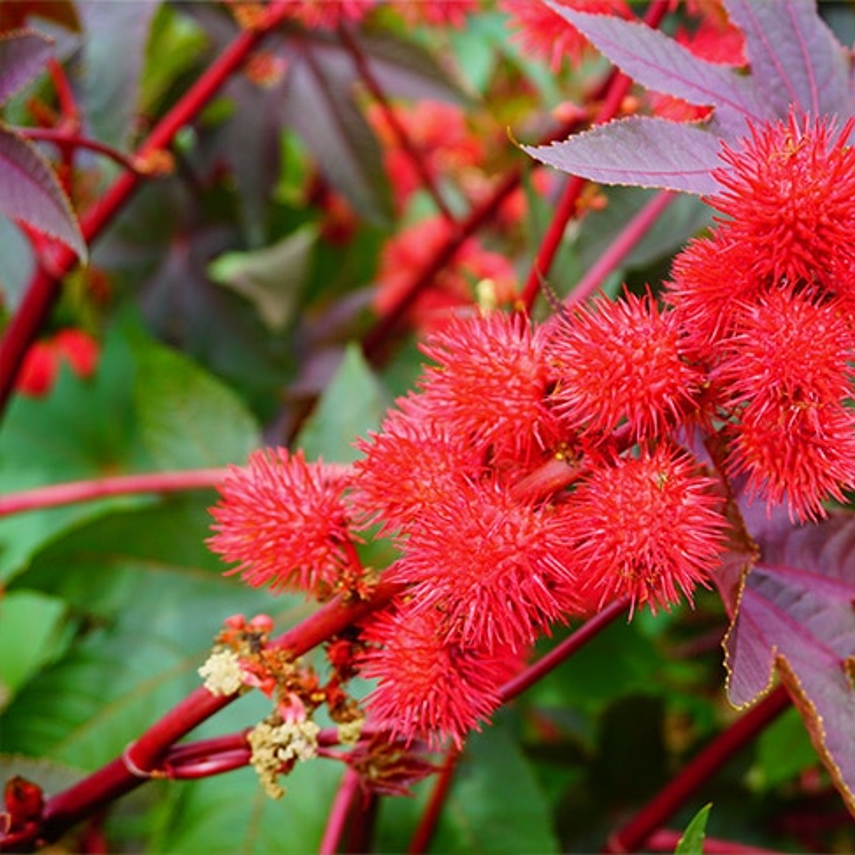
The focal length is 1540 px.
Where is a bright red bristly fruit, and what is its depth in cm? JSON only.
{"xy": [488, 566], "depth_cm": 26.4}
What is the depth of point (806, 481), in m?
0.276
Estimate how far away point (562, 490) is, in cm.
28.6
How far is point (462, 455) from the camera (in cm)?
28.3
